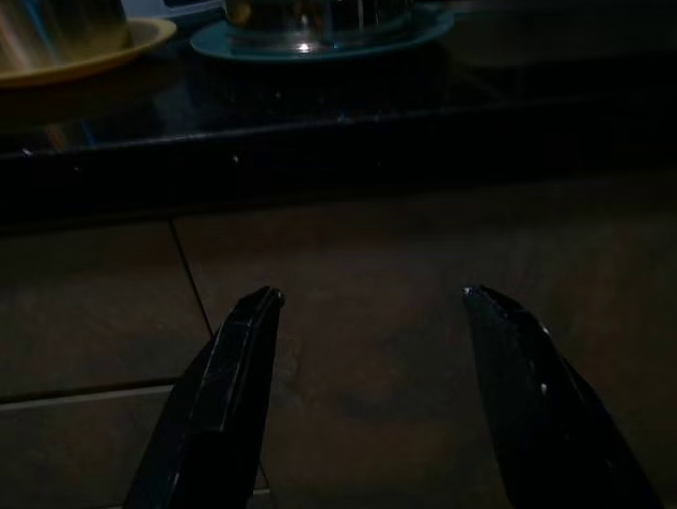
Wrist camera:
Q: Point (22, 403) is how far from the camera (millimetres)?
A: I'd say 402 mm.
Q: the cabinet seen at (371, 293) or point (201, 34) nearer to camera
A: The cabinet seen at (371, 293) is nearer the lens.
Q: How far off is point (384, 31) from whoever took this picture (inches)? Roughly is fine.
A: About 13 in from the camera.
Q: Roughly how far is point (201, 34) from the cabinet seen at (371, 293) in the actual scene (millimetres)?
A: Somewhere around 274 mm.
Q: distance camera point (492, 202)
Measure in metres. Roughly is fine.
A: Estimated at 0.29 m.
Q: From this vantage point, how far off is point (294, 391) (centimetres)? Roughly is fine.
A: It's about 40 cm away.
